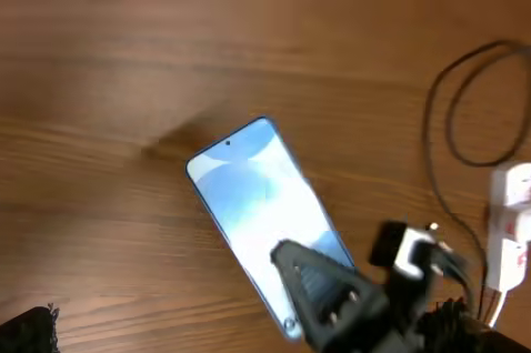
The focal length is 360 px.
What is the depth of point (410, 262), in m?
0.27
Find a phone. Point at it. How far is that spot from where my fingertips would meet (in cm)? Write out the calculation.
Where the fingertips would meet: pixel (227, 328), depth ~ 9.5 cm
Phone: pixel (253, 188), depth ~ 25.9 cm
Forward = object depth - fingertip depth = 25.9 - 9.5 = 16.4 cm
Right of the fingertips ~ 1.7 cm
Down from the fingertips ~ -4.3 cm
Total distance = sqrt(forward**2 + right**2 + down**2) = sqrt(16.4**2 + 1.7**2 + (-4.3)**2) = 17.0 cm
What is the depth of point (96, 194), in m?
0.34
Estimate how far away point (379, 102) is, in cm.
42.5
